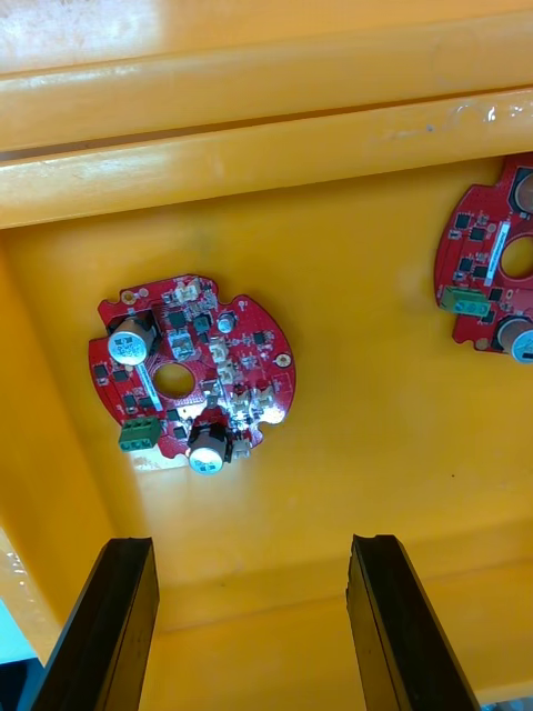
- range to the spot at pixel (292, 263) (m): 0.19
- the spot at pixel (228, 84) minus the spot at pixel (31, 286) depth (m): -0.08
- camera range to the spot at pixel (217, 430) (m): 0.20
